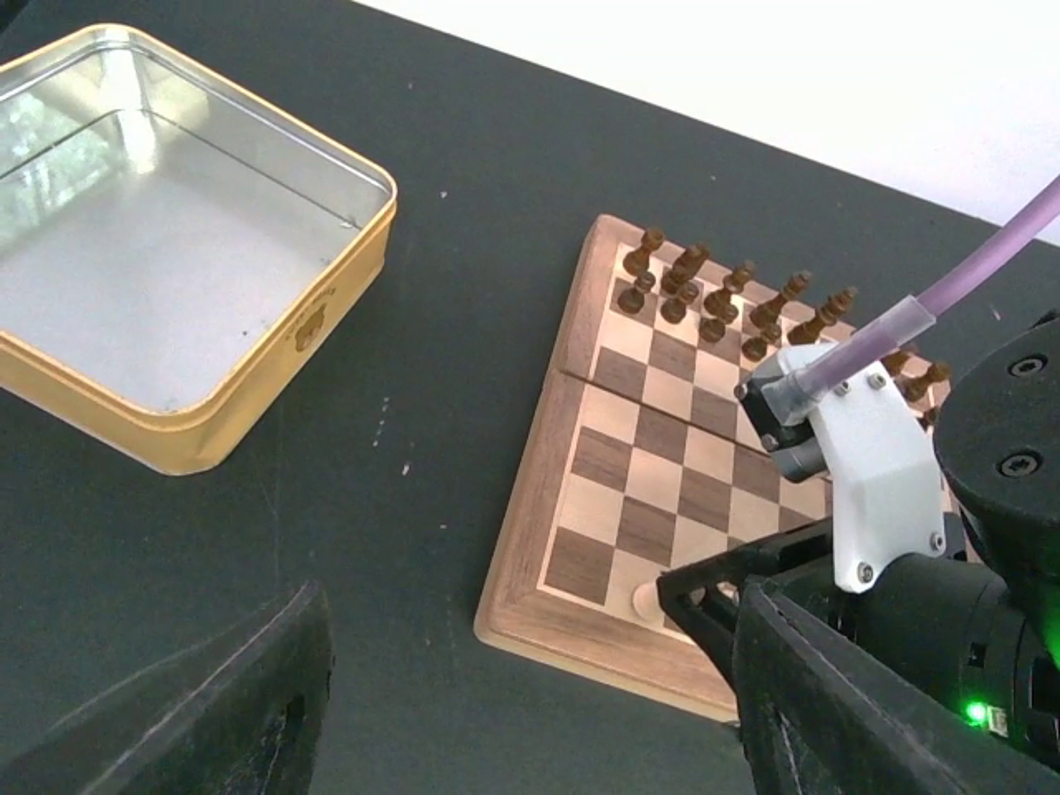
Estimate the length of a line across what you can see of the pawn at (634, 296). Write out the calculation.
True size ≈ 2.8 cm
Endpoints: (621, 310), (653, 278)
Apparent size = √((653 − 621)² + (310 − 278)²) = 45 px
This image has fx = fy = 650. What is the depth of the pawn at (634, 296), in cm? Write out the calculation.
Distance from the camera = focal length × true size / apparent size = 650 × 2.8 / 45 = 40.4 cm
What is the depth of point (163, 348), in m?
0.318
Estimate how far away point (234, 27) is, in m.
0.460
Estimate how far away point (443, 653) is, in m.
0.291
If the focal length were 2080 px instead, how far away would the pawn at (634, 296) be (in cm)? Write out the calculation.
Distance from the camera = focal length × true size / apparent size = 2080 × 2.8 / 45 = 129.4 cm
